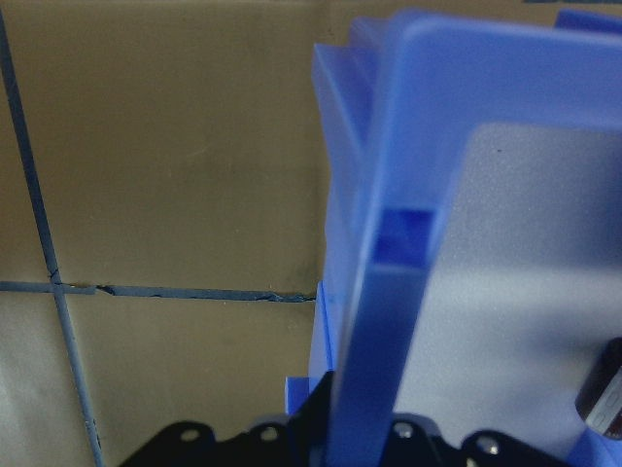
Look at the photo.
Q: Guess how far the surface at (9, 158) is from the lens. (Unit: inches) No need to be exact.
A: It's about 14 in away.
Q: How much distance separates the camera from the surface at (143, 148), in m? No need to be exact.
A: 0.35 m from the camera.
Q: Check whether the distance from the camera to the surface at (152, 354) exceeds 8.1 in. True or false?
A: True
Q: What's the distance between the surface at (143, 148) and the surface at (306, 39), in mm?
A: Straight line: 150 mm.
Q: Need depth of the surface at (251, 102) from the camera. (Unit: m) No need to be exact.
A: Roughly 0.33 m.
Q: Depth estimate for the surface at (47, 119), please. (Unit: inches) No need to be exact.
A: The surface at (47, 119) sits about 14 in away.
